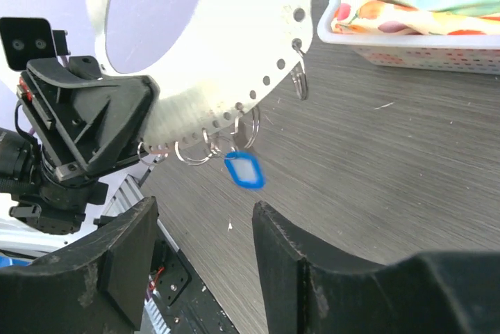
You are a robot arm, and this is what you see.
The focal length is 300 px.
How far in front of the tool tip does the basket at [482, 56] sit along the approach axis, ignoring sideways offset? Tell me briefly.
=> Approx. 7.7 inches.
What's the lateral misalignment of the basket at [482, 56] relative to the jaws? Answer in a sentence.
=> I'd say 10.9 inches right.
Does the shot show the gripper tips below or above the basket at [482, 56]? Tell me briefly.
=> The gripper tips appear below the basket at [482, 56] in the shot.
